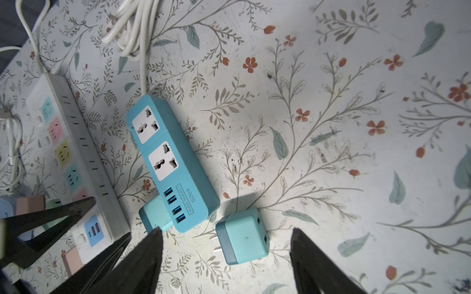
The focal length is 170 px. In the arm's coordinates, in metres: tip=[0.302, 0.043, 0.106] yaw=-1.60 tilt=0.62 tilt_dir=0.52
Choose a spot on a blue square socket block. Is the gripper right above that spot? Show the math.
Blue square socket block: pixel (241, 231)
Where the gripper would land: (255, 195)
Gap right in the image ≈ -0.010 m
Gap up in the image ≈ -0.027 m
Image right, in the arm's axes = (cos(yaw), sin(yaw)) = (cos(-1.60), sin(-1.60)) = (-0.029, -1.000)
Image up, in the arm's axes = (-sin(yaw), cos(yaw)) = (1.000, -0.029)
Move = gap right × image right + gap up × image up = -0.010 × (-0.029, -1.000) + (-0.027) × (1.000, -0.029) = (-0.027, 0.011) m
New position = tip + move = (0.302, 0.043) + (-0.027, 0.011) = (0.275, 0.054) m
Length of the move = √((-0.027)² + 0.011²) = 0.029 m
Lined up (within 0.02 m)? 0.029 ≥ 0.02, so no
